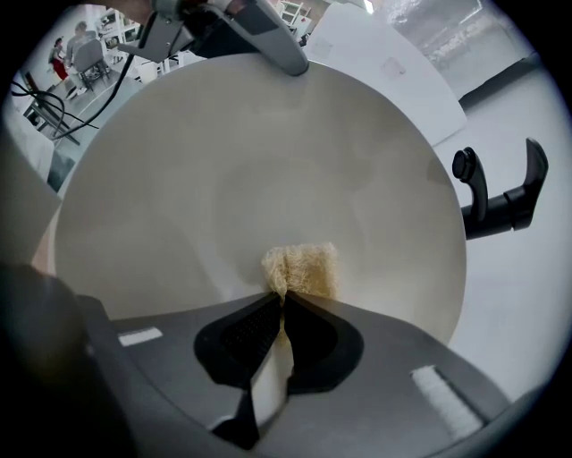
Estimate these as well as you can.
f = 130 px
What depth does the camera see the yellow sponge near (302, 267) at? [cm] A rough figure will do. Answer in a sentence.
Looking through the camera, the yellow sponge near (302, 267) is about 12 centimeters away.
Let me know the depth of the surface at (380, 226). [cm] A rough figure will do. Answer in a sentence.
Relative to the camera, the surface at (380, 226) sits at a depth of 11 centimeters.
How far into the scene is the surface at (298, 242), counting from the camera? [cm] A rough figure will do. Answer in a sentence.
The surface at (298, 242) sits 11 centimeters from the camera.
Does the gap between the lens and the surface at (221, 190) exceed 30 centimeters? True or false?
false
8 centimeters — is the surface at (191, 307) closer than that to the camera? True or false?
false
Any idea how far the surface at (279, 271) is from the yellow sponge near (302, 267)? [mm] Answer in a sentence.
A straight line from the surface at (279, 271) to the yellow sponge near (302, 267) would be 21 millimeters long.
